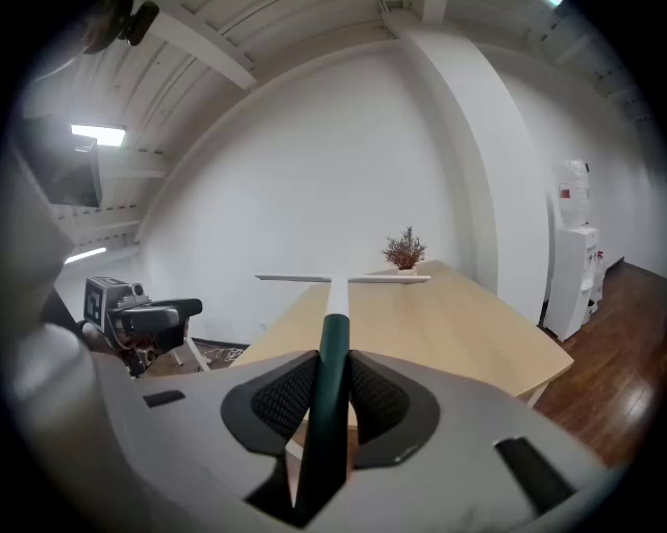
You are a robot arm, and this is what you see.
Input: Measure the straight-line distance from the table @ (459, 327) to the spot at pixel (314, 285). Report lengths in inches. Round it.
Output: My estimate is 41 in.
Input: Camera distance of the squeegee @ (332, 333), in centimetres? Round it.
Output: About 12 cm from the camera.
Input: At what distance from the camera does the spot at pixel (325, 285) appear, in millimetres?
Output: It's about 1197 mm away.
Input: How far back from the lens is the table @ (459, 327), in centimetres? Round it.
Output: Somewhere near 39 cm.
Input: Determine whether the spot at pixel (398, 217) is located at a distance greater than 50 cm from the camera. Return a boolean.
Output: True
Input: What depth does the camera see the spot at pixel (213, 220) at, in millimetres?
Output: Close to 1386 mm.
